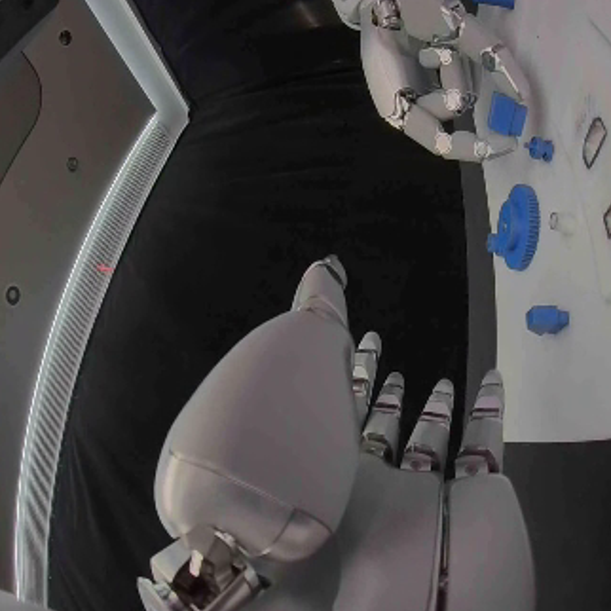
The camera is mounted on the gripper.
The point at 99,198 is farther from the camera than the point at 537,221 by thirty-four inches.
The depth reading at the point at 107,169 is forty inches.
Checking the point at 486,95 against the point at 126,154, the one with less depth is the point at 486,95.
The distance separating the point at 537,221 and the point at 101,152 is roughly sixty-one inches.
